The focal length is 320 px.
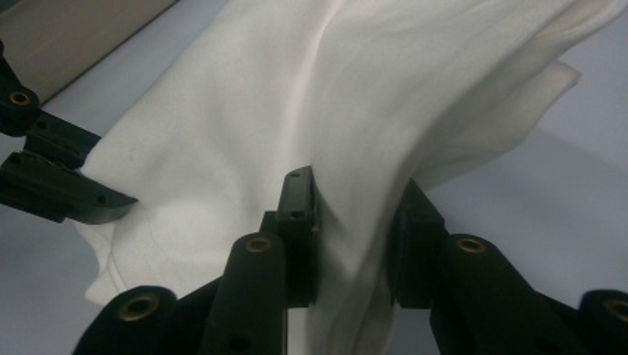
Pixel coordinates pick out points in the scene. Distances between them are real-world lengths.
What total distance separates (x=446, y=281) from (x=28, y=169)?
0.419 ft

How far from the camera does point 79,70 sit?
304 millimetres

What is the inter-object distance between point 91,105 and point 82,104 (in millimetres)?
11

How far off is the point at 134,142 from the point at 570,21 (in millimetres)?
124

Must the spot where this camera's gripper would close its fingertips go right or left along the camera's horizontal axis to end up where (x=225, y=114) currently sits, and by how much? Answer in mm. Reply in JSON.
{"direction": "left", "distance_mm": 35}

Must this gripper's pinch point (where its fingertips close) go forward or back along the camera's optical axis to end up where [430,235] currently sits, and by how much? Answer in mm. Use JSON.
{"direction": "back", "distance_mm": 42}

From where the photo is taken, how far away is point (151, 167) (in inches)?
3.83

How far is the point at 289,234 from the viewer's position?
0.074 metres

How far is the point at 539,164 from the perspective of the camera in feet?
0.628

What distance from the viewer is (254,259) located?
0.214 feet

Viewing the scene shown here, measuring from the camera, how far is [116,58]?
31.1cm

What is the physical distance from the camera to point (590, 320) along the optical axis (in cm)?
5.3

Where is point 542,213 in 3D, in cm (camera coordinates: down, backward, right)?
(1.8, -15.6, 11.2)

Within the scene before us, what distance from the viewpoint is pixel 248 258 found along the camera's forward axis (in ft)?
0.215

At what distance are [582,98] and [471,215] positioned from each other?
124 mm

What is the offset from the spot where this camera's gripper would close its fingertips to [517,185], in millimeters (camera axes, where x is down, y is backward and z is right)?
(-2, -53, 97)

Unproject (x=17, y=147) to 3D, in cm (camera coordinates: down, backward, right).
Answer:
(-2.6, -28.1, -26.1)

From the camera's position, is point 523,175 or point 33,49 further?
point 33,49

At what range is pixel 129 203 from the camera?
0.098 meters

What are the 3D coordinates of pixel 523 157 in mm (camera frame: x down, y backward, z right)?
(-12, -195, 128)

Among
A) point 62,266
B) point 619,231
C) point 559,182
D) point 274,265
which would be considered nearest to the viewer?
point 274,265

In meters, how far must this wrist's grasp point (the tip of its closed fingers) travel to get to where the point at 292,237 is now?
0.041

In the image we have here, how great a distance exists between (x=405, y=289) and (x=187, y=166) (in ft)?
0.223

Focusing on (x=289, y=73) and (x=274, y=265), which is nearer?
(x=274, y=265)

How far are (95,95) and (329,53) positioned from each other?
0.288m

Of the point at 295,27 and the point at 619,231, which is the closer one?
the point at 295,27

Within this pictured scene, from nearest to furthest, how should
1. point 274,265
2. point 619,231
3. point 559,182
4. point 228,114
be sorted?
1. point 274,265
2. point 228,114
3. point 619,231
4. point 559,182
